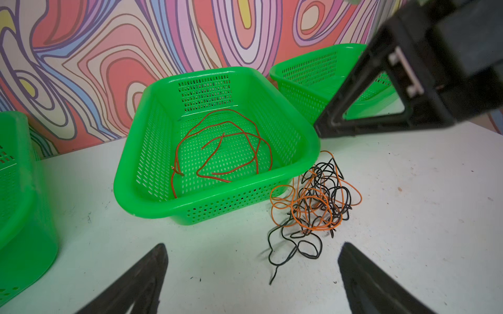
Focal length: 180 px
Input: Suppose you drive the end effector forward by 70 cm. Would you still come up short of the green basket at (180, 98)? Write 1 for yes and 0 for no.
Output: 0
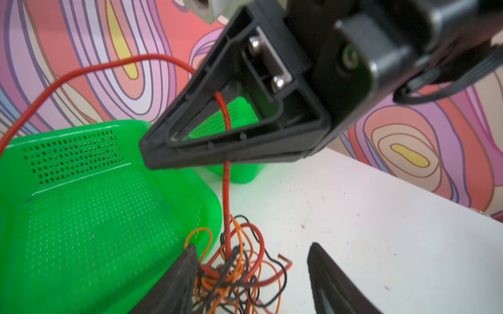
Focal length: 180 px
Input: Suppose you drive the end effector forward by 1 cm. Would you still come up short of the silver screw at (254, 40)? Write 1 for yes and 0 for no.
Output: 1
